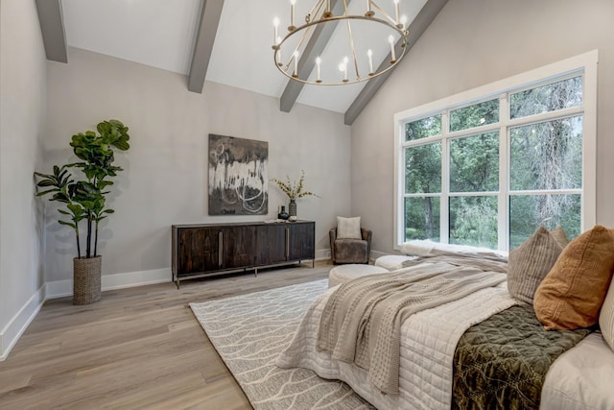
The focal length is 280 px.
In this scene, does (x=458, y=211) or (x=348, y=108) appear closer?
(x=458, y=211)

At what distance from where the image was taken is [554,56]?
10.8 feet

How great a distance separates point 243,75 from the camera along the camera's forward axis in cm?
462

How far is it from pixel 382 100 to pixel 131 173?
14.4 feet

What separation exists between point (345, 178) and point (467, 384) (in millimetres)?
5092

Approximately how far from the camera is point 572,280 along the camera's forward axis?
1.34m

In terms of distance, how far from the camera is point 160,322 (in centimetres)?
278

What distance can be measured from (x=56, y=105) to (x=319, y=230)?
4407 millimetres

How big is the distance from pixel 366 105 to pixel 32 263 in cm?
556

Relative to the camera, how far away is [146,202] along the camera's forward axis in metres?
4.04

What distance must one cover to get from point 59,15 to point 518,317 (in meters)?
5.01

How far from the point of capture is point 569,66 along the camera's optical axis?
3.15m

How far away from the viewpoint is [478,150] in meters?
4.16

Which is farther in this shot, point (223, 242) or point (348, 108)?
point (348, 108)

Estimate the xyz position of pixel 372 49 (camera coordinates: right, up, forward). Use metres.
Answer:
(1.11, 2.62, 4.81)

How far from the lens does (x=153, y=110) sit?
161 inches

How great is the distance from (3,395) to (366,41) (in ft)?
18.4

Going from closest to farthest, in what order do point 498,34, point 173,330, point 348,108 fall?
1. point 173,330
2. point 498,34
3. point 348,108

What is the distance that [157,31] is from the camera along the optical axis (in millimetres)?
3756

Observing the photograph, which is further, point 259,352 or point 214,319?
point 214,319

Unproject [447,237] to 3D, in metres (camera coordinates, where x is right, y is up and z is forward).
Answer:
(2.23, -0.52, 4.52)

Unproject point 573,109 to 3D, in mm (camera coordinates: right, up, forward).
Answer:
(2994, 1068, 3203)

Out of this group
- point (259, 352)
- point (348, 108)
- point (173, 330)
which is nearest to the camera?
point (259, 352)
